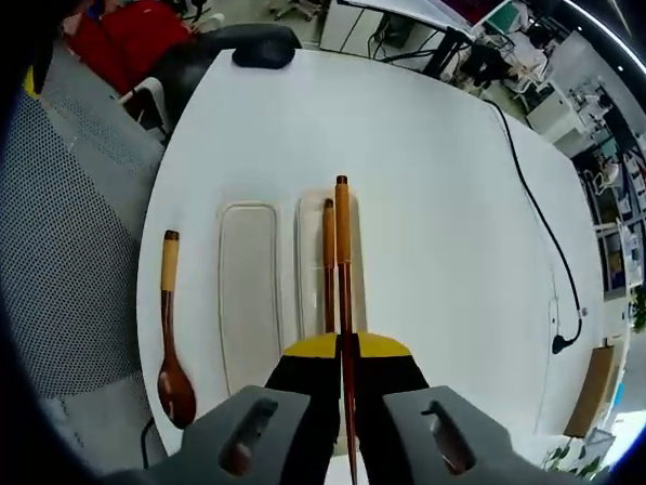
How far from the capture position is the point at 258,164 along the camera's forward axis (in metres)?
0.218

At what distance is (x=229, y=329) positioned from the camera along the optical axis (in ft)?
0.572

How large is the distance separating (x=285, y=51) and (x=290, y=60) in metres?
0.018

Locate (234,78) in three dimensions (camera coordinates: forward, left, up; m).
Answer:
(0.249, 0.134, 0.232)

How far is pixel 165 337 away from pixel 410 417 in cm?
20.2

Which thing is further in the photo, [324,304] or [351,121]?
[351,121]

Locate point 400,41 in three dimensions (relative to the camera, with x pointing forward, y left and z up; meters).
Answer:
(1.534, -0.735, 2.018)

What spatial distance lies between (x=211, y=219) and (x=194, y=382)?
0.507 feet

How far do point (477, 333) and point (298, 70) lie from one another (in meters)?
0.428

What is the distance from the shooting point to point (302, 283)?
0.193 metres

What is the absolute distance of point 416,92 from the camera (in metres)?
0.298

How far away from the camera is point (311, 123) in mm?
242

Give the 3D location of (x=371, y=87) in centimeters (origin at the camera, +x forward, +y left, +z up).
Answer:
(28.1, -6.9, 23.3)

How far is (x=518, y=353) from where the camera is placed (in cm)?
20.7

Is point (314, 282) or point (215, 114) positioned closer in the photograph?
point (314, 282)

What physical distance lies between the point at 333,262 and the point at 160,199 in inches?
7.45

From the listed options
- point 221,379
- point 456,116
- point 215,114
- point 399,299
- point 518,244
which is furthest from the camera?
point 456,116

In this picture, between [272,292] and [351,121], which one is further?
[351,121]

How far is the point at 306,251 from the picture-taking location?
19.9cm

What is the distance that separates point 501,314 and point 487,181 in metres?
0.196

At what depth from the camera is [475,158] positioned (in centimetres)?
27.9

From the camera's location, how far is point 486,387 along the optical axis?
0.189 metres

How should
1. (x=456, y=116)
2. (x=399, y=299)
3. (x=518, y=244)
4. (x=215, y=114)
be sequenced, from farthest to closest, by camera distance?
1. (x=456, y=116)
2. (x=518, y=244)
3. (x=215, y=114)
4. (x=399, y=299)
